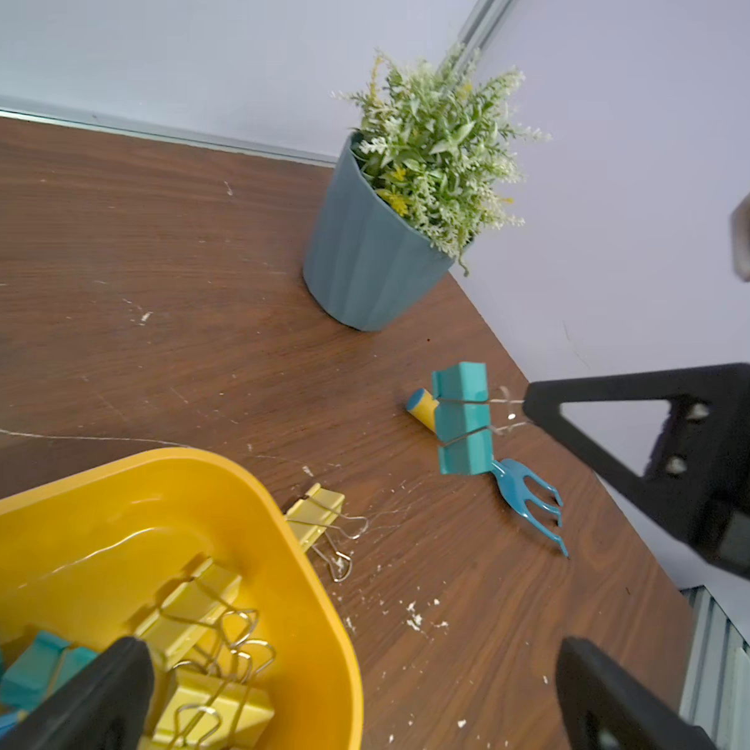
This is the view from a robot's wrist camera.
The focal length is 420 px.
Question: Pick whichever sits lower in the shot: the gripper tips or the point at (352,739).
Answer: the point at (352,739)

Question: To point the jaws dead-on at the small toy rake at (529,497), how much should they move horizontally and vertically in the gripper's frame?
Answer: right: 18.3 cm and down: 17.9 cm

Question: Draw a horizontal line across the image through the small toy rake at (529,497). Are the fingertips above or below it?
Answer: below

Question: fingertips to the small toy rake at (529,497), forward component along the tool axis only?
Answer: 27.7 cm

